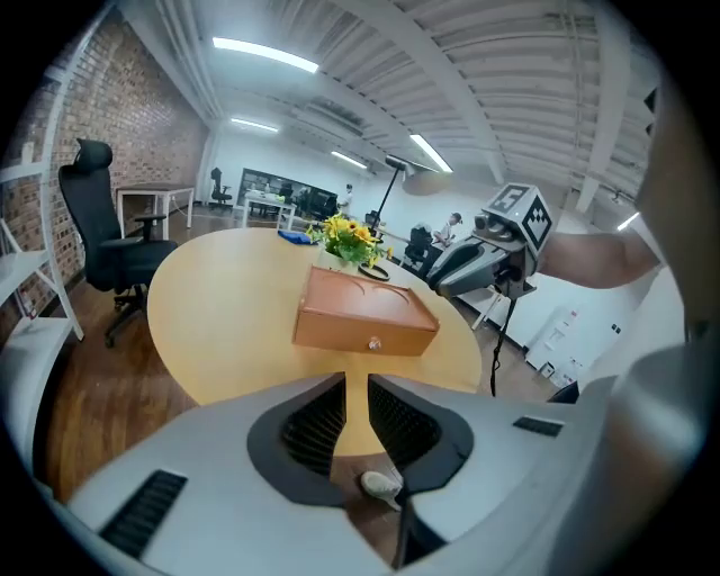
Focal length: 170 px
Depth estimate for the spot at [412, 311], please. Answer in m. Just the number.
0.3
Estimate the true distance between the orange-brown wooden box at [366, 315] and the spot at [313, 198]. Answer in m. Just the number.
5.5
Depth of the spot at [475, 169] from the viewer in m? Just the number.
2.8
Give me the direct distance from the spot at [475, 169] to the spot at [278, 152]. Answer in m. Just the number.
5.0
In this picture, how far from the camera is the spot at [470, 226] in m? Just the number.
3.0
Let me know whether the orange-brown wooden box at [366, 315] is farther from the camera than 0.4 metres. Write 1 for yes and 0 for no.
0
